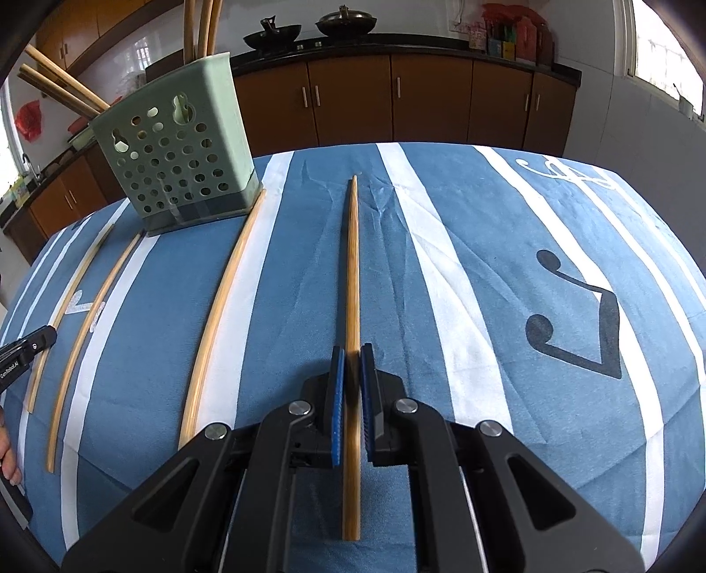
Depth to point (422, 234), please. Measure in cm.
18.8 cm
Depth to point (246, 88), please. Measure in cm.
95.5 cm
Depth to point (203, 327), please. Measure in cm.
14.8 cm
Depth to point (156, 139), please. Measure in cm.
15.1 cm
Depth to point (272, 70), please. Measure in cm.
90.9 cm
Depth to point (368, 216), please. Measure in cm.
20.6 cm
